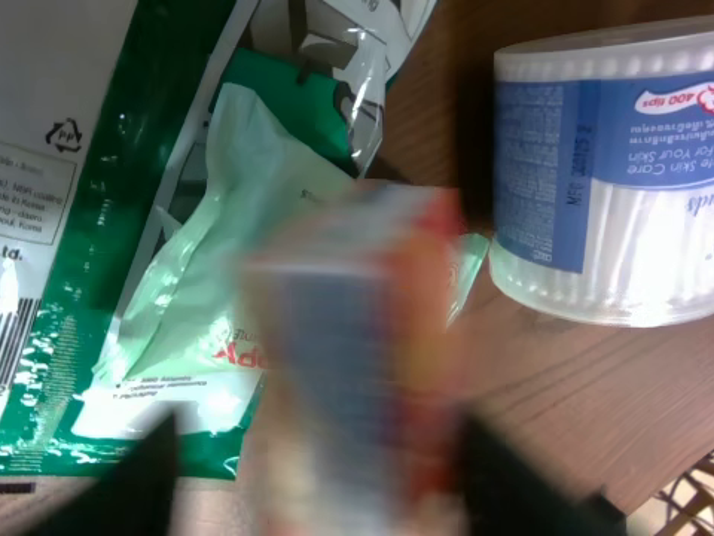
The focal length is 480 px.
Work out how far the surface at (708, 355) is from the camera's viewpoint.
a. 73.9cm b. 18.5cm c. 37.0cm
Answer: c
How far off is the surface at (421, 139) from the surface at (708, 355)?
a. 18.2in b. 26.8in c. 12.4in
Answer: c
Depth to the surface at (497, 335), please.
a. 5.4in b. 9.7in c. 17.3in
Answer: b
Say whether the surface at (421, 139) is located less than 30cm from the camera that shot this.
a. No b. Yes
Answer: b
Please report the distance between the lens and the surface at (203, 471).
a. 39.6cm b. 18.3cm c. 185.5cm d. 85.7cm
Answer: b
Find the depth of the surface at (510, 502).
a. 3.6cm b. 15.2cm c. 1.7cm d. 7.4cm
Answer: d
